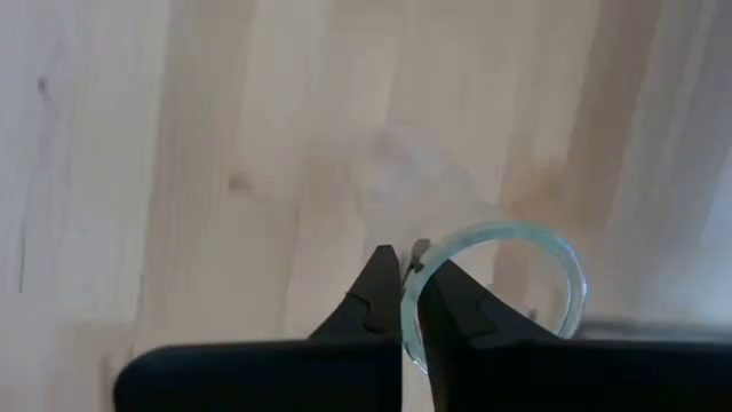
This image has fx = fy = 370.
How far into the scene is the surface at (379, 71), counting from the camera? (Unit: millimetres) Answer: 245
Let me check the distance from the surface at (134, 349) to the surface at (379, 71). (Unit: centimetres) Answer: 24.4
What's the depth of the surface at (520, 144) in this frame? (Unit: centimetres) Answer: 26.8
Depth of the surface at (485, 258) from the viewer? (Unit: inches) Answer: 10.8
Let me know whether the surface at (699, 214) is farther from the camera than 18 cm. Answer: Yep.
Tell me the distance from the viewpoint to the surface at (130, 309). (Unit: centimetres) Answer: 23.9
